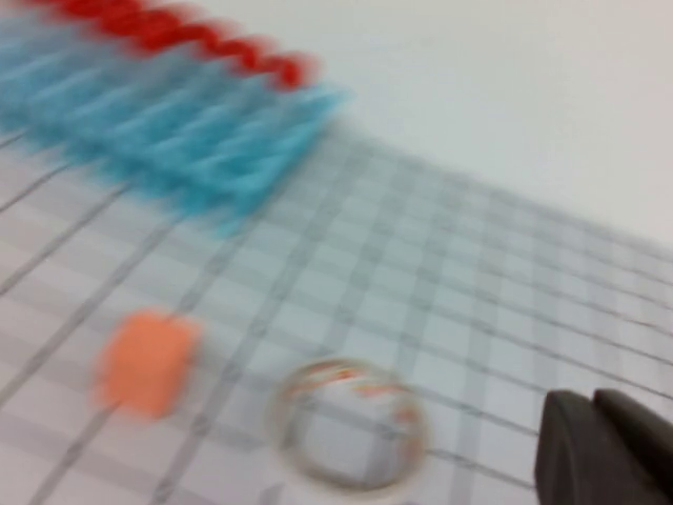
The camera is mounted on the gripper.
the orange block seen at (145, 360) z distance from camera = 32.5 cm
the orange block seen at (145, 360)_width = 4.5 cm
